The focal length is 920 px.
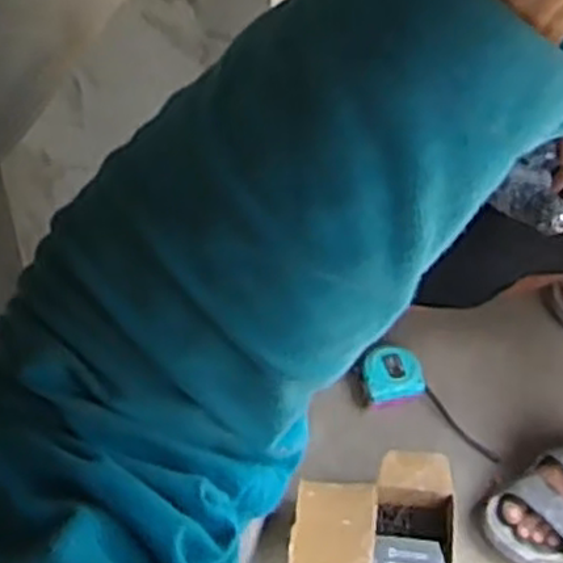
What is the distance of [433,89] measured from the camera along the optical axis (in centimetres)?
18.6

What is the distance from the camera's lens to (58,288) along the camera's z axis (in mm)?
254

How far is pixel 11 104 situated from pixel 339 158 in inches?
3.56

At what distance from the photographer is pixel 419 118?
191mm

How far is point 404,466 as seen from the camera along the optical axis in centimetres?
103.5

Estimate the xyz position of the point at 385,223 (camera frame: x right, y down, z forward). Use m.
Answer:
(0.024, -0.013, 0.215)

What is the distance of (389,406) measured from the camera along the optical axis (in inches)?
47.54

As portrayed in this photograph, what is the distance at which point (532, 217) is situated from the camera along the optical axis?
1.006 metres

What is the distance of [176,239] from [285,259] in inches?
1.11

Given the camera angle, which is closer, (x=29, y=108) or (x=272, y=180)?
(x=272, y=180)

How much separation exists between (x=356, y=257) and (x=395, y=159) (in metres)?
0.031

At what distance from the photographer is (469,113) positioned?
7.58 inches

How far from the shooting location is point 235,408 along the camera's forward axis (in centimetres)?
25.6

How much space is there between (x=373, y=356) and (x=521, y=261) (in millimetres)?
231

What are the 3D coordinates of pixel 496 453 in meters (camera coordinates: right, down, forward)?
(0.285, 0.227, 1.200)

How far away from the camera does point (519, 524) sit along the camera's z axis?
108.8cm

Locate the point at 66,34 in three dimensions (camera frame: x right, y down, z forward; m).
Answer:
(-0.058, -0.067, 0.260)

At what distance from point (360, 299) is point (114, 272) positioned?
0.211 feet

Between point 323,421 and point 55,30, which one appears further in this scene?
point 323,421

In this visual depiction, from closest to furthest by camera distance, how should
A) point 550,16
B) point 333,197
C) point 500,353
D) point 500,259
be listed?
point 550,16 → point 333,197 → point 500,259 → point 500,353

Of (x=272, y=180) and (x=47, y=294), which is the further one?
(x=47, y=294)

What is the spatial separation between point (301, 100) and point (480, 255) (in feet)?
3.153

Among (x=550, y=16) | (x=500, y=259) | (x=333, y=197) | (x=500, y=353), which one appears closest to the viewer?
(x=550, y=16)
